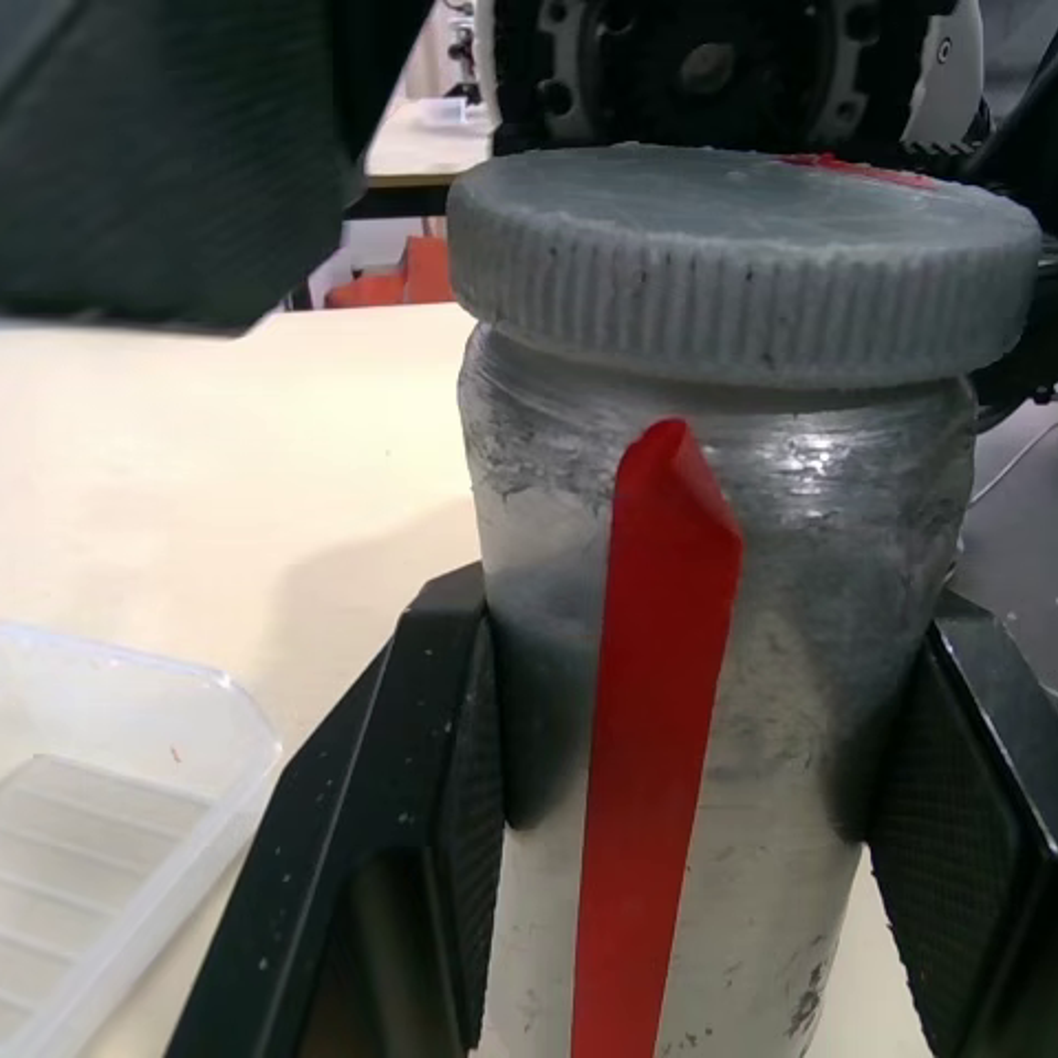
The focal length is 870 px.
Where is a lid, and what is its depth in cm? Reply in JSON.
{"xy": [675, 263], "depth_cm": 5.6}
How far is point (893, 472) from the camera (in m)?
0.06
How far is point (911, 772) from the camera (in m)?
0.08
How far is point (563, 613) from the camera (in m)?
0.07
